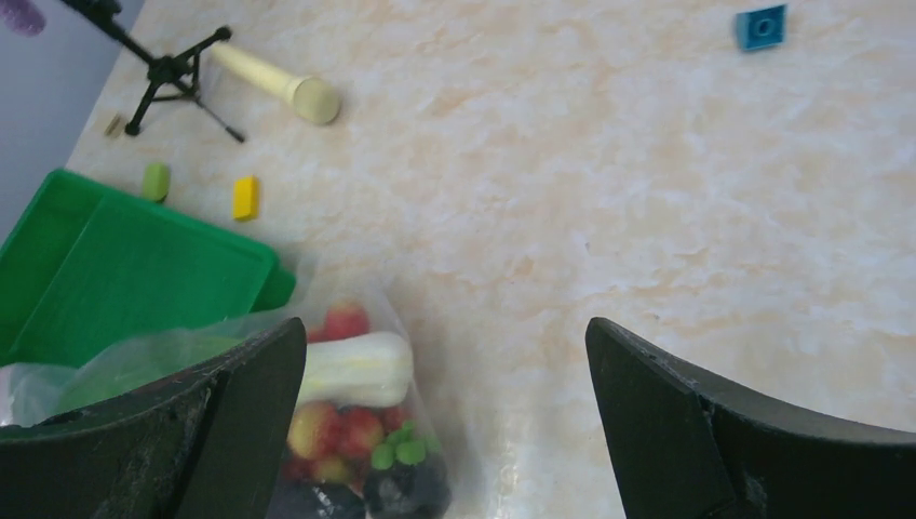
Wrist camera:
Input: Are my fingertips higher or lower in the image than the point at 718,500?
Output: Higher
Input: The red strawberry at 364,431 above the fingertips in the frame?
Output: No
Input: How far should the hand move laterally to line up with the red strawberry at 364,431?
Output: Left by 0.064 m
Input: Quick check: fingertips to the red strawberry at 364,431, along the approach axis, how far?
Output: 0.044 m
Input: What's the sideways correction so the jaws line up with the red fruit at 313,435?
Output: Left by 0.098 m
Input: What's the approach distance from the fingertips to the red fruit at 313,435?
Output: 0.039 m
